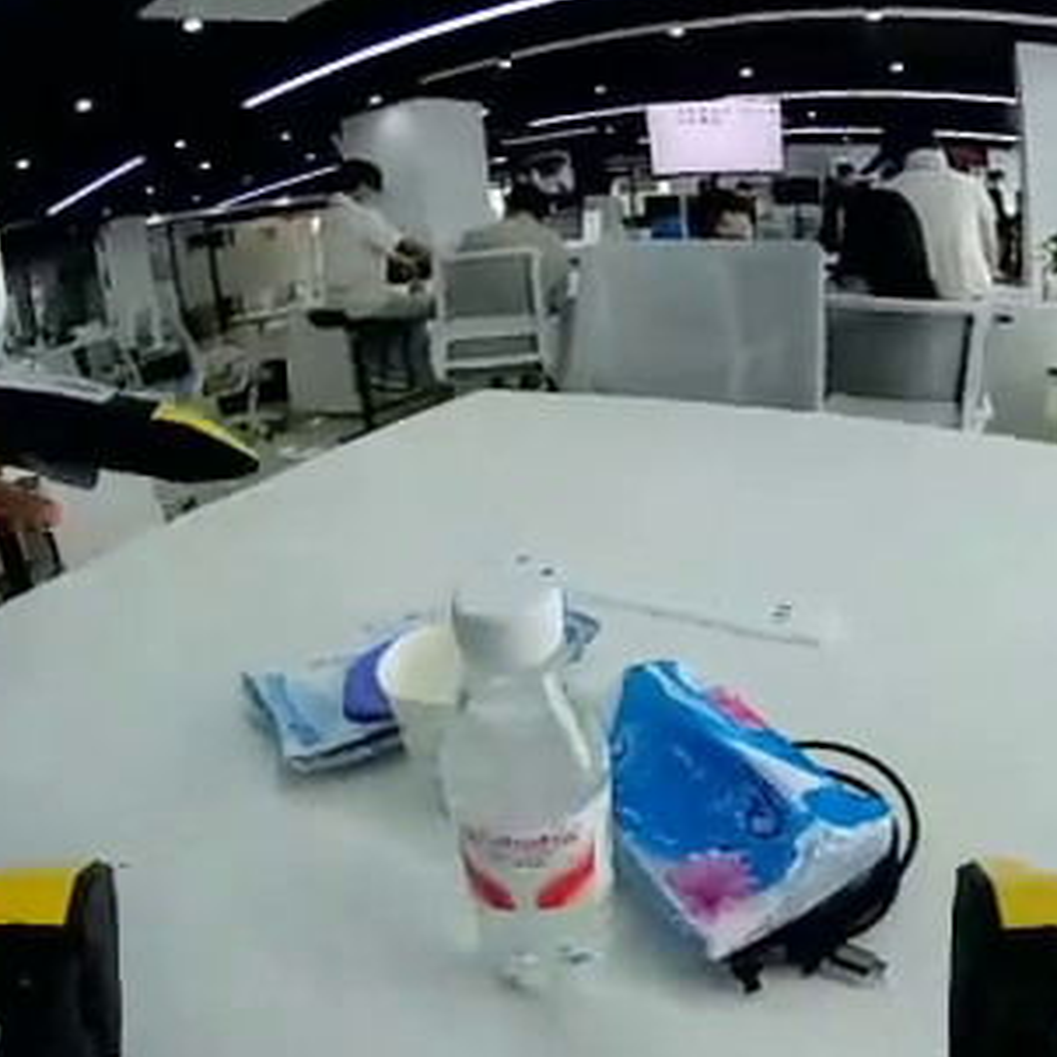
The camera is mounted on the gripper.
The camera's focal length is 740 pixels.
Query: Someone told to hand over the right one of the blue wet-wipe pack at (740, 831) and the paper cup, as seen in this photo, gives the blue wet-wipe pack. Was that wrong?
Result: No
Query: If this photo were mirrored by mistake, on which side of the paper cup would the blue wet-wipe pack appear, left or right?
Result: Left
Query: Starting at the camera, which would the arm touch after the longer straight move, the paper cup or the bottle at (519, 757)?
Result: The paper cup
